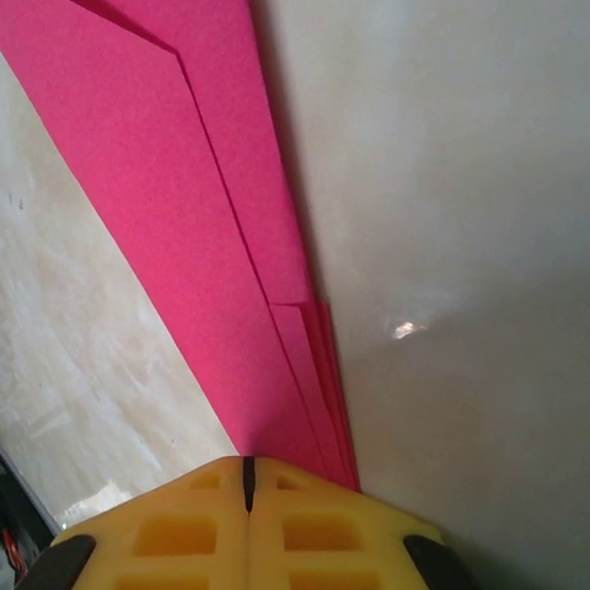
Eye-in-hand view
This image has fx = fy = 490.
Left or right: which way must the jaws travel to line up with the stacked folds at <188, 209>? Left, as far as I can tell.
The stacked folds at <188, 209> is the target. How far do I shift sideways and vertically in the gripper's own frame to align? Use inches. You'd move 0.4 inches to the left and 2.0 inches up.
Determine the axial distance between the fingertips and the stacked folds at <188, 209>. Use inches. 0.4 inches along the approach axis.
